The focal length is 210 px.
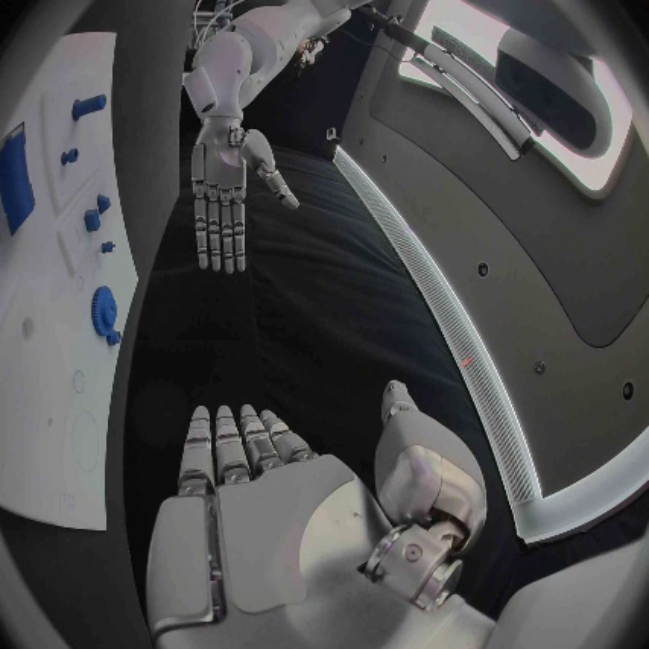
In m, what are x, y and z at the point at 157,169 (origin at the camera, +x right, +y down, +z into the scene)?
(-0.419, -0.324, 0.360)

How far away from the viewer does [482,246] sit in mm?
1083

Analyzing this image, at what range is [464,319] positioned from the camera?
1145 mm

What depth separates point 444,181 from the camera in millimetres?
1266

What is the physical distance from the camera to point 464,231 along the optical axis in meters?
1.181

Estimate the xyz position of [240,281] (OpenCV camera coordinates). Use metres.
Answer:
(-0.373, -0.156, 0.864)

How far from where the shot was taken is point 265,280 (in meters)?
0.942

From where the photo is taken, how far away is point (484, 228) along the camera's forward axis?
3.488 ft

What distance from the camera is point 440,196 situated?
1306 millimetres

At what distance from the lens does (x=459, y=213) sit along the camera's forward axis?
120.2cm

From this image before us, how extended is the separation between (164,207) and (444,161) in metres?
1.742

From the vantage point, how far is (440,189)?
4.267 feet

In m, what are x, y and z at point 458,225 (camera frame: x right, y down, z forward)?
(0.942, -0.570, 1.214)

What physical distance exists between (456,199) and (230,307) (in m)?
1.558

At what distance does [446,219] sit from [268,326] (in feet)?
4.462
